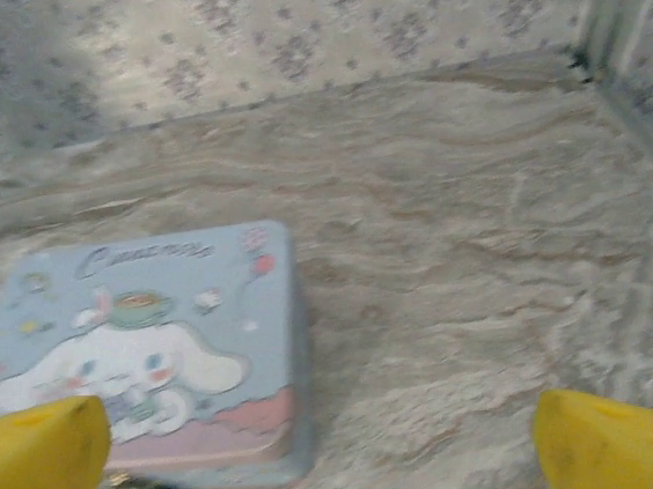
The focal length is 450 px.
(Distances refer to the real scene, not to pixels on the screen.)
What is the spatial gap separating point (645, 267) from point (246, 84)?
0.392 meters

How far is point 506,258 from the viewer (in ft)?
1.030

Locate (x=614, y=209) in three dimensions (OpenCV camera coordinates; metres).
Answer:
(0.207, -0.025, 0.327)

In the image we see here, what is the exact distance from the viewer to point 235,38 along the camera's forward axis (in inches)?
17.35

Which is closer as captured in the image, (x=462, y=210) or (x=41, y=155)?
(x=462, y=210)

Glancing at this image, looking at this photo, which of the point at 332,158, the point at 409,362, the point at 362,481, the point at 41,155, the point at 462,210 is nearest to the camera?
the point at 362,481

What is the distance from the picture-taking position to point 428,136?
40.7cm

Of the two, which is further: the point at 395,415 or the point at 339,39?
the point at 339,39

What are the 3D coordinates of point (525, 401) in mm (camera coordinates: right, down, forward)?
(111, 88, 253)

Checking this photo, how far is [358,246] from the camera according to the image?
33.9 cm

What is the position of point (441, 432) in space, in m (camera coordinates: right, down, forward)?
(0.063, 0.104, 0.249)

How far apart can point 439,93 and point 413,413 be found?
0.315 meters

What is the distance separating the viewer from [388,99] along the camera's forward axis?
45.1 cm

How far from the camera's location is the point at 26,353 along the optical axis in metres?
0.229

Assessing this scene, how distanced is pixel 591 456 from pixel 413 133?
36.3 centimetres

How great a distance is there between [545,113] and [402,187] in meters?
0.154

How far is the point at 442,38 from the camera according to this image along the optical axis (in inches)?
18.32

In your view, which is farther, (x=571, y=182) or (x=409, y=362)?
(x=571, y=182)

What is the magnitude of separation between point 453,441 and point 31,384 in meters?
0.219

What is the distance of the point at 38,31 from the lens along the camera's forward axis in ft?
1.362

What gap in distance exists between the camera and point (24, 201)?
433 mm

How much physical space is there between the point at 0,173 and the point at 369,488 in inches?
19.00

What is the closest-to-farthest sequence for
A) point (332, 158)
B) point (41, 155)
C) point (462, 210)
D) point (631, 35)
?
point (462, 210) < point (332, 158) < point (631, 35) < point (41, 155)
